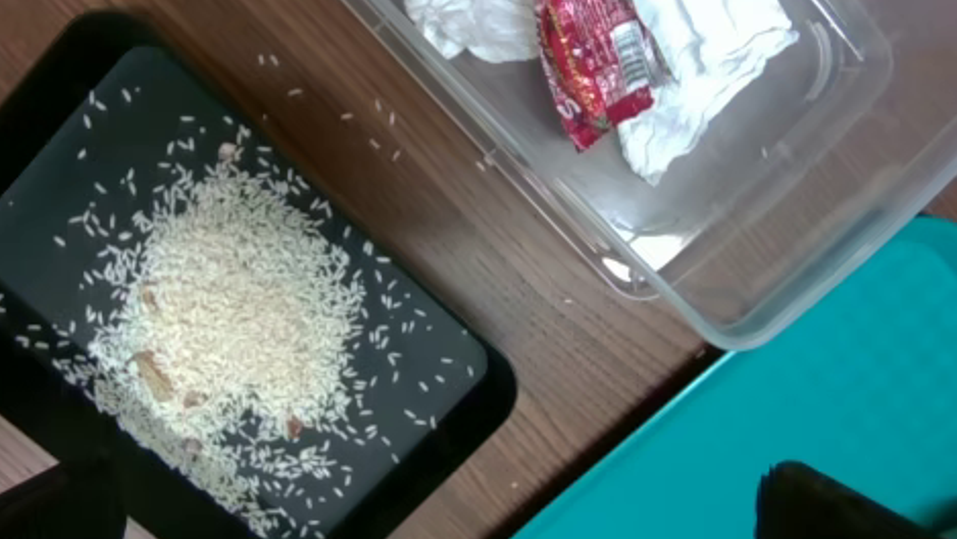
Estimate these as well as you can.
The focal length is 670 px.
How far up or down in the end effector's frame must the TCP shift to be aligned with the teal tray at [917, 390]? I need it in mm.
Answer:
The up/down move of the end effector in its own frame that lines it up with the teal tray at [917, 390] is 168 mm down.
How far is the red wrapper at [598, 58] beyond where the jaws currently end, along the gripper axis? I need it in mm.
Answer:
256 mm ahead.
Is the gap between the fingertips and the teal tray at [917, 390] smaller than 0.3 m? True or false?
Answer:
False
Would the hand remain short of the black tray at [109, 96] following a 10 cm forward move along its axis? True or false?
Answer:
True
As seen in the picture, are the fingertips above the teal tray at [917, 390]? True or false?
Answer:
False.
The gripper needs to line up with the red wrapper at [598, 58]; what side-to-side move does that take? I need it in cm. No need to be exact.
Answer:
7 cm to the right to line up with the red wrapper at [598, 58].
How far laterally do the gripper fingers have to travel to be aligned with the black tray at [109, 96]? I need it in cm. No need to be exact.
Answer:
I'd say 17 cm to the left.
